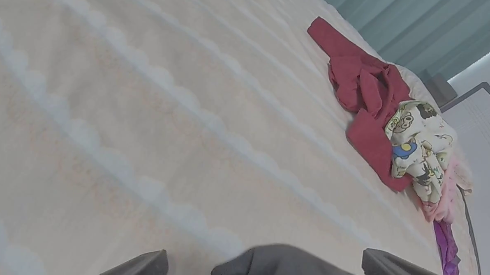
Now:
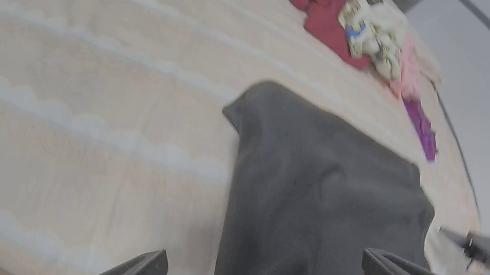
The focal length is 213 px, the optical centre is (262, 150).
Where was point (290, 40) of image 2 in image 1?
[327, 155]
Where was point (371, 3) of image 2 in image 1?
[425, 116]
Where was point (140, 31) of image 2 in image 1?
[134, 123]
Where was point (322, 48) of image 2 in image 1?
[361, 165]
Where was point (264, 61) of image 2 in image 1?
[288, 190]
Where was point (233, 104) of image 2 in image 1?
[228, 262]
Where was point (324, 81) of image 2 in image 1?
[356, 215]
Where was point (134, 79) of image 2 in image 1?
[99, 203]
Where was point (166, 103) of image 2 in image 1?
[132, 253]
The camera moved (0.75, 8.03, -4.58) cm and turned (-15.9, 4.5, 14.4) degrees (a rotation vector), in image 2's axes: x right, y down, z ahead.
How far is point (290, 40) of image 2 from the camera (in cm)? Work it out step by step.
In image 1: (327, 155)
Lens distortion: too large to triangulate
Depth ≈ 28.5 cm
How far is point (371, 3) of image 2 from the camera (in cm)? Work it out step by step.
In image 1: (425, 116)
Lens distortion: too large to triangulate
Depth ≈ 36.0 cm
